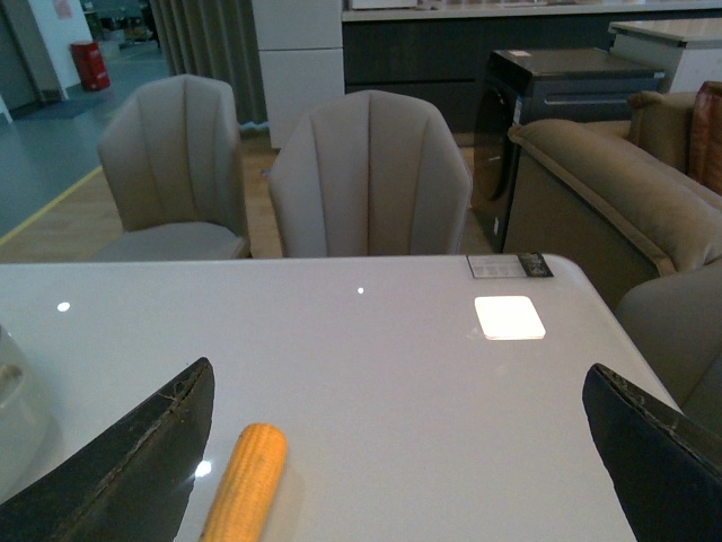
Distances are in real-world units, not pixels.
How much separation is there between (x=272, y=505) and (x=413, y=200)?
2.599 feet

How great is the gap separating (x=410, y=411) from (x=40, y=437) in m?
0.402

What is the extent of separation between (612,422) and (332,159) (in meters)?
1.010

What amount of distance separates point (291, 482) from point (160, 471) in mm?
400

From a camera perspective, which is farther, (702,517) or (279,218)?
(279,218)

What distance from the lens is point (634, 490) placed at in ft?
0.277

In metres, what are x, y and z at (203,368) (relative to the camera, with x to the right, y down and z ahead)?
(-0.033, 0.019, 0.094)

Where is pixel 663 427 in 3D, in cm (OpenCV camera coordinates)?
(5.3, 2.6, 7.7)

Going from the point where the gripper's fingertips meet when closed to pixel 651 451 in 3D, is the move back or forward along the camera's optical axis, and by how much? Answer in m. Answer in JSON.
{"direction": "back", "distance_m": 0.021}

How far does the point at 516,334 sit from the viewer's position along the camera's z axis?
25.71 inches

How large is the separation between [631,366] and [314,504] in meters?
0.450

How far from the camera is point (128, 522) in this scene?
0.070 meters

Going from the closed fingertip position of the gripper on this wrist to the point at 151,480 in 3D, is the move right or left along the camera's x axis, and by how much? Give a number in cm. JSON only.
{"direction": "left", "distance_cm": 4.3}

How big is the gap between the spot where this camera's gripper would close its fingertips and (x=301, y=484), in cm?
39.0

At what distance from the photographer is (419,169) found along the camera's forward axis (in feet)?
3.442

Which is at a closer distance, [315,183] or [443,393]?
[443,393]

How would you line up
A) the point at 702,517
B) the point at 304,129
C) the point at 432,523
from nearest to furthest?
the point at 702,517, the point at 432,523, the point at 304,129

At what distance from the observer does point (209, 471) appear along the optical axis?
45.0cm

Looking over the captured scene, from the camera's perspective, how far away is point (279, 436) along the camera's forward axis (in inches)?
17.33

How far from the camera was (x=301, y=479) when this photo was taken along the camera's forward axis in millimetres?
443

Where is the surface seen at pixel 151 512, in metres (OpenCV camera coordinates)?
(-0.036, 0.040, 0.076)

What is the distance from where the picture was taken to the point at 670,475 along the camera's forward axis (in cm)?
7.6

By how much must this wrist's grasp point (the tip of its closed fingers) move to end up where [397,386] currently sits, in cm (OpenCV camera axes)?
(3.8, 11.7, 46.7)

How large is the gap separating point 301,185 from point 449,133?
36.0 cm

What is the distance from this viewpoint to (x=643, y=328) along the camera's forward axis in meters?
0.642

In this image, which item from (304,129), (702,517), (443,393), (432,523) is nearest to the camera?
(702,517)

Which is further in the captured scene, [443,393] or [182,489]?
[443,393]
